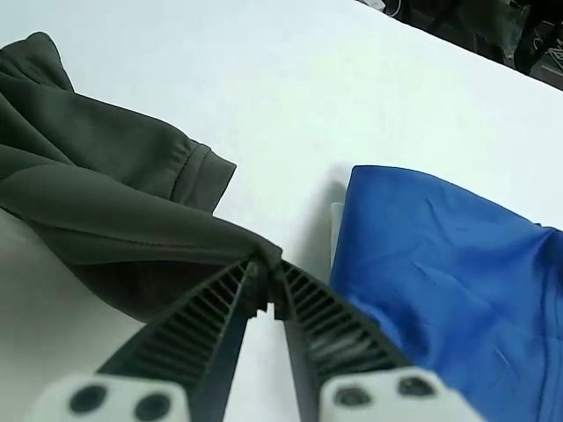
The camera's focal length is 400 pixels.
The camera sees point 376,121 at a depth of 31.0 centimeters.
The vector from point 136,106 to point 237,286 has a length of 18.4 centimeters.
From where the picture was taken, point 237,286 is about 11.8 centimeters away.
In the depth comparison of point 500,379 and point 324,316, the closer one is point 324,316.
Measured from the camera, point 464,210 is 23.7 centimeters away.
